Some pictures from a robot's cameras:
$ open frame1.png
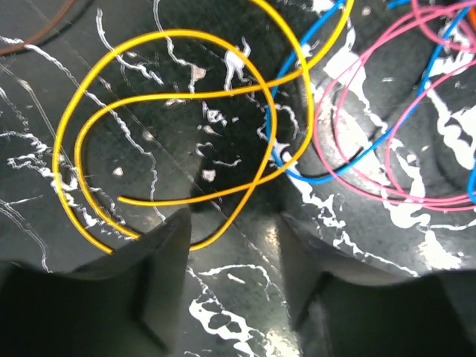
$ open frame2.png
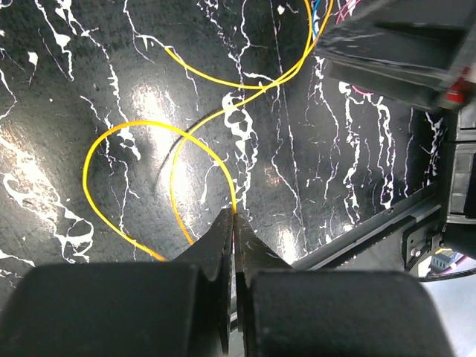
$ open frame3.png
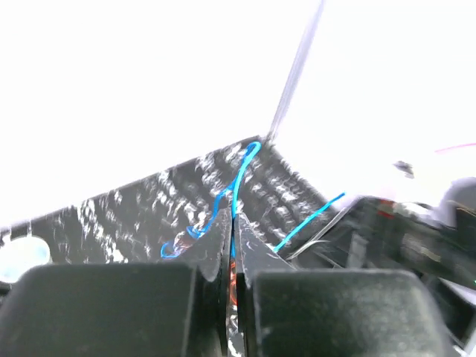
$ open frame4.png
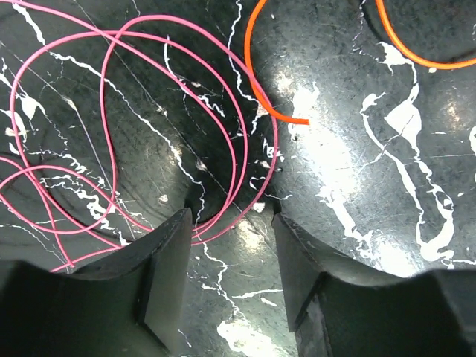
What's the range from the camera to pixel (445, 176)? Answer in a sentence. From where the picture was taken, pixel (445, 176) is about 6 inches away.
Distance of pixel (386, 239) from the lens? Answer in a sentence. The picture puts pixel (386, 239) at a depth of 6 inches.
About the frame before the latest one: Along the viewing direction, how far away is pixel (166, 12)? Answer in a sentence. Measured from the camera, pixel (166, 12) is 20 inches away.
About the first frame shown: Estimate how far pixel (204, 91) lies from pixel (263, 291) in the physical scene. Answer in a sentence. The straight-line distance between pixel (263, 291) and pixel (204, 91) is 5 inches.
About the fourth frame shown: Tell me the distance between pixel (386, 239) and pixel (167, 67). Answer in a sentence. distance from pixel (386, 239) to pixel (167, 67) is roughly 6 inches
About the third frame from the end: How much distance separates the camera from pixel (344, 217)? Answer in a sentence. In camera coordinates, pixel (344, 217) has a depth of 14 inches.
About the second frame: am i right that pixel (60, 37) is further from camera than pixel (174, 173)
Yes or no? no
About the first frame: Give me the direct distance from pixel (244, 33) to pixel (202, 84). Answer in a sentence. The distance of pixel (244, 33) from pixel (202, 84) is about 1 inch.
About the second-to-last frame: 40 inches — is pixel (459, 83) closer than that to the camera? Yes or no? yes
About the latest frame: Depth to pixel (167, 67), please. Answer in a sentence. The picture puts pixel (167, 67) at a depth of 5 inches.
